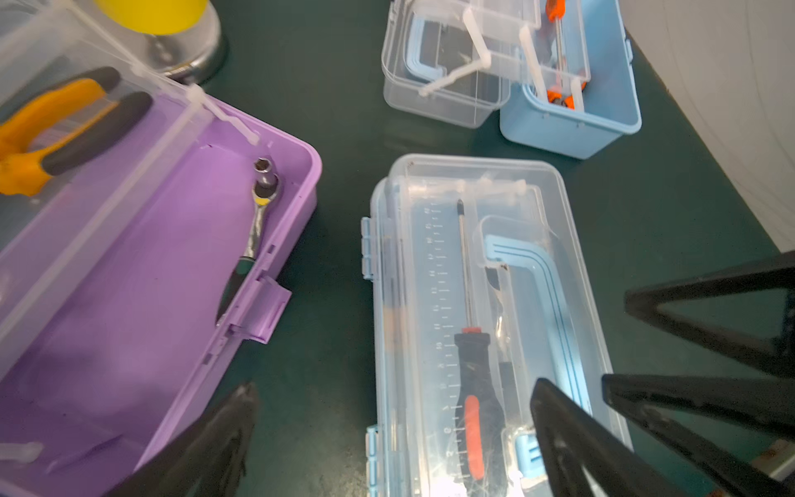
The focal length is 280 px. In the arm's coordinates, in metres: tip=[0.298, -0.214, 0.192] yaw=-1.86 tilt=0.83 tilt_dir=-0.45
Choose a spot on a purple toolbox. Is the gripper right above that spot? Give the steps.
Purple toolbox: at (172, 279)
Going straight down, the gripper lands at: (360, 369)
Offset right in the image ≈ -0.177 m
Offset up in the image ≈ 0.073 m
Image right, in the arm's axes = (cos(yaw), sin(yaw)) = (cos(-1.86), sin(-1.86)) = (-0.285, -0.958)
Image up, in the arm's axes = (-sin(yaw), cos(yaw)) = (0.958, -0.285)
Move = offset right × image right + offset up × image up = -0.177 × (-0.285, -0.958) + 0.073 × (0.958, -0.285) = (0.120, 0.149) m
New position = tip + move = (0.298, -0.214) + (0.120, 0.149) = (0.418, -0.065) m
Length of the move = √(0.120² + 0.149²) = 0.191 m
Lined up (within 0.02 m)? 0.191 ≥ 0.02, so no
